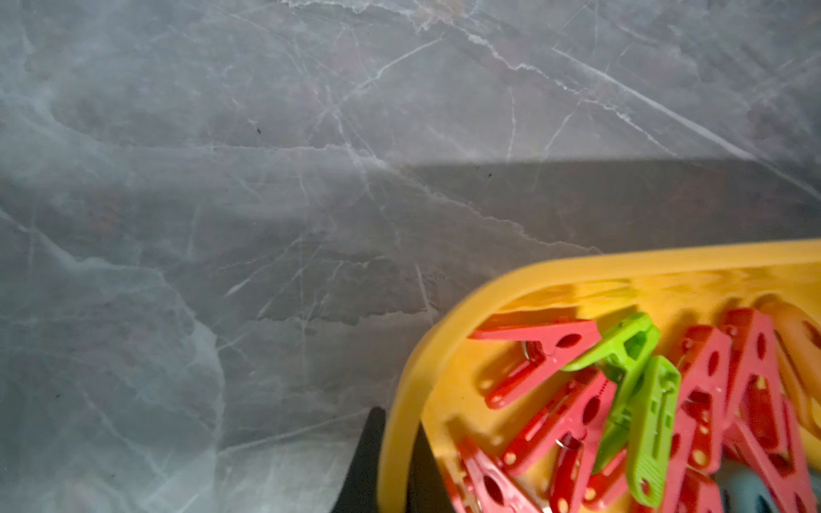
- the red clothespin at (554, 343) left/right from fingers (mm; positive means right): +59
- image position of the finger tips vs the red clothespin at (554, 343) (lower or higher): lower
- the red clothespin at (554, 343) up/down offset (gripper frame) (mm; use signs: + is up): +12
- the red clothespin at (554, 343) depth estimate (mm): 108
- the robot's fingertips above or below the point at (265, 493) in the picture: above
